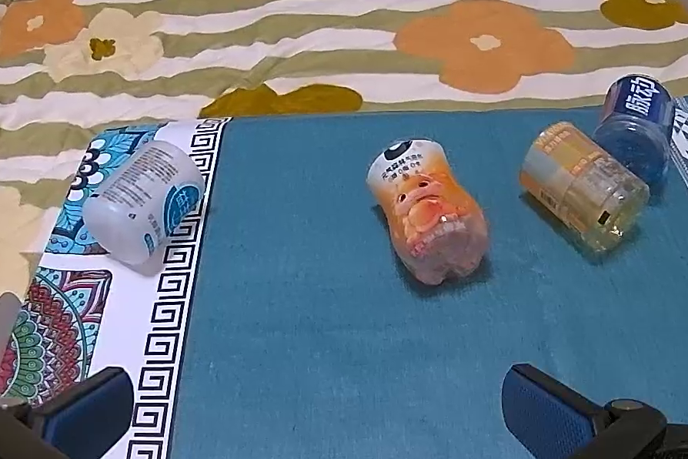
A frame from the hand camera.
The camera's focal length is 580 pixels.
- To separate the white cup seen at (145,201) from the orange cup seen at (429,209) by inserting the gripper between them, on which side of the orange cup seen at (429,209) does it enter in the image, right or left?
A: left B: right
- A: left
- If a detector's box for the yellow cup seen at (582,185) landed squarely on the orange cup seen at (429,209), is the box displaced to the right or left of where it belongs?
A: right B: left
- B: left
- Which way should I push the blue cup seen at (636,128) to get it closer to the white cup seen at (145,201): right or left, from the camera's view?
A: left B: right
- A: left
